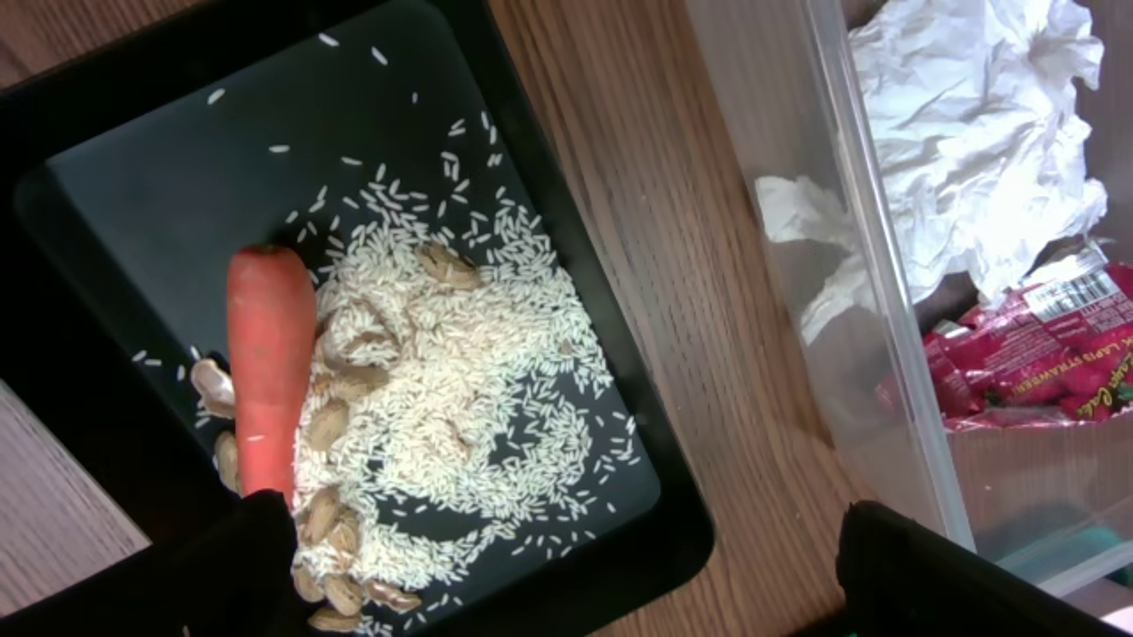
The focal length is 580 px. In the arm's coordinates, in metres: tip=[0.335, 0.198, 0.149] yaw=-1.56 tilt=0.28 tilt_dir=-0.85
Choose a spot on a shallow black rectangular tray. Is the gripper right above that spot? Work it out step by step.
Shallow black rectangular tray: at (177, 160)
Spot straight below the gripper: (489, 302)
Error right in the picture: about -0.110 m
Error up in the picture: about 0.057 m
Picture right, in the arm's axes = (cos(yaw), sin(yaw)) = (cos(-1.56), sin(-1.56)) = (0.011, -1.000)
Picture up, in the arm's axes = (-sin(yaw), cos(yaw)) = (1.000, 0.011)
Move = error right * picture right + error up * picture up = -0.110 * (0.011, -1.000) + 0.057 * (1.000, 0.011) = (0.056, 0.111) m
New position = tip + move = (0.335, 0.198) + (0.056, 0.111) = (0.391, 0.309) m
Distance to move = sqrt(0.056^2 + 0.111^2) = 0.124 m
Lined up (within 0.02 m)? 0.124 >= 0.02, so no
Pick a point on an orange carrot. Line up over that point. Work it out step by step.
Orange carrot: at (271, 363)
Spot straight below the gripper: (489, 302)
Error right in the picture: about -0.080 m
Error up in the picture: about -0.013 m
Picture right, in the arm's axes = (cos(yaw), sin(yaw)) = (cos(-1.56), sin(-1.56)) = (0.011, -1.000)
Picture up, in the arm's axes = (-sin(yaw), cos(yaw)) = (1.000, 0.011)
Move = error right * picture right + error up * picture up = -0.080 * (0.011, -1.000) + (-0.013) * (1.000, 0.011) = (-0.014, 0.080) m
New position = tip + move = (0.335, 0.198) + (-0.014, 0.080) = (0.321, 0.278) m
Distance to move = sqrt((-0.014)^2 + 0.080^2) = 0.081 m
Lined up to begin with (within 0.02 m)? 0.081 >= 0.02, so no
